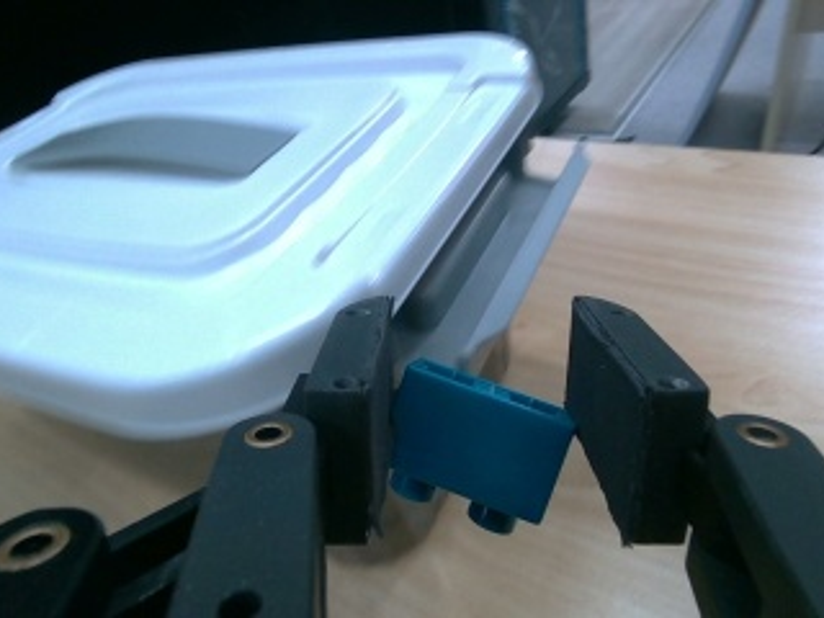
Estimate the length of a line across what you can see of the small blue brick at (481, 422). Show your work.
True span ≈ 1.9 cm
Edges: (456, 492), (496, 384)
Apparent span = sqrt((496 - 456)^2 + (492 - 384)^2) = 115 px
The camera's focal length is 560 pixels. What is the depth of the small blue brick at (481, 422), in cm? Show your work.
Depth = focal length * true span / apparent span = 560 * 1.9 / 115 = 9.3 cm
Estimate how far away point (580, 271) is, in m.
0.295
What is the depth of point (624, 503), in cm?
7.5
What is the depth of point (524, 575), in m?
0.187
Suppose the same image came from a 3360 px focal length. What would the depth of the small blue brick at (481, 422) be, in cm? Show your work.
Depth = focal length * true span / apparent span = 3360 * 1.9 / 115 = 55.5 cm
